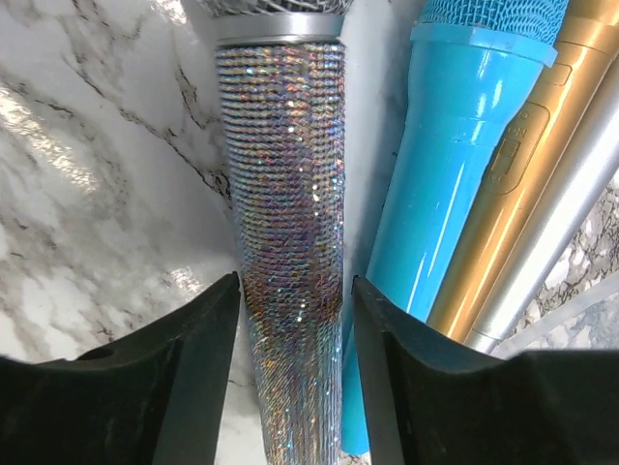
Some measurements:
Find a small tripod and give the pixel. There isn't a small tripod in this view.
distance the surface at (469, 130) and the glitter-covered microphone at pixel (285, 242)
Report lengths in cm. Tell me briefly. About 7.5 centimeters, straight-line.
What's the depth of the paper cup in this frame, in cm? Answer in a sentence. I can't see the paper cup here.
